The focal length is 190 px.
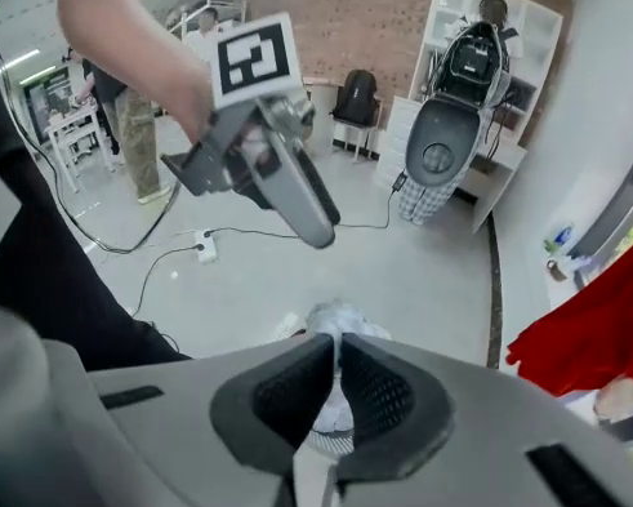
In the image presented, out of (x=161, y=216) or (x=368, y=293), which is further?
(x=161, y=216)

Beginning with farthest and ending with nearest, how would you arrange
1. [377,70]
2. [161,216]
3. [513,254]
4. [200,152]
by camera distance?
[377,70] → [161,216] → [513,254] → [200,152]

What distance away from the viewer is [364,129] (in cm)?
162.1

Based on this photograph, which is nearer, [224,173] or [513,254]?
[224,173]

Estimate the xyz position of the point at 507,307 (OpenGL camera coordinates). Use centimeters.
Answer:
(93.2, -29.1, -68.9)

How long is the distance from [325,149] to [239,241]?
5.520 ft

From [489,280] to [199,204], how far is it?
2.046 meters

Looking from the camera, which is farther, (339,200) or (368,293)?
(339,200)

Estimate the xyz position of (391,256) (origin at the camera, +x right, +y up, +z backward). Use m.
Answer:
(0.430, -0.018, -1.069)

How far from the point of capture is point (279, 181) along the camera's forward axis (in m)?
0.144

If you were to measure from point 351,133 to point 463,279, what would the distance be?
1.932 meters

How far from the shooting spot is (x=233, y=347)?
71.8cm

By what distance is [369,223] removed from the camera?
1.248 meters

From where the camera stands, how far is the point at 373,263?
102.5 centimetres

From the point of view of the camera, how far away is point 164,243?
3.426 ft

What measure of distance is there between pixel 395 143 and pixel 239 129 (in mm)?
1535

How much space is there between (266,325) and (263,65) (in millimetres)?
824

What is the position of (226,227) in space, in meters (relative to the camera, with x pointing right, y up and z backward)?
(-0.559, 0.153, -1.158)

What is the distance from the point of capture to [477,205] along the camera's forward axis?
1427 mm

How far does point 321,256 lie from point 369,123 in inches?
58.20

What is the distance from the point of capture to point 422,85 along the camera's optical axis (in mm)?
1215

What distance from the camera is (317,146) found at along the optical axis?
2.112m

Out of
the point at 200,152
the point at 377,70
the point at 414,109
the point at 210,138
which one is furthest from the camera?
the point at 377,70
